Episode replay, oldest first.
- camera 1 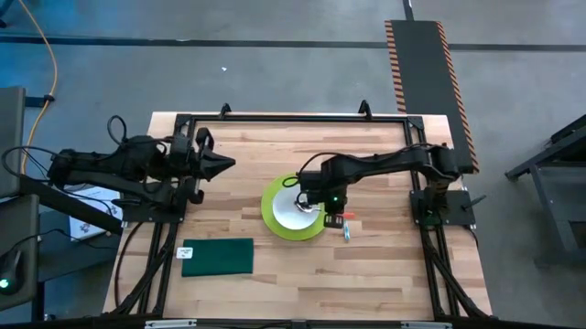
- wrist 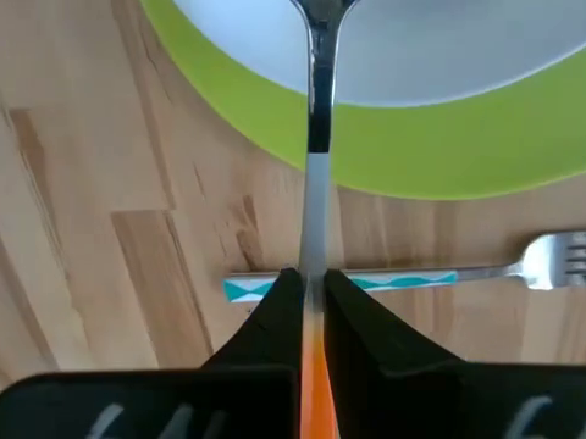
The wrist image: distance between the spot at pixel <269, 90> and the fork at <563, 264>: 15.1 centimeters
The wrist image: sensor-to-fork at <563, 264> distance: 17.9 centimeters
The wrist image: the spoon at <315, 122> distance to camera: 9.5 centimeters
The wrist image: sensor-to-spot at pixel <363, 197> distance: 18.7 centimeters
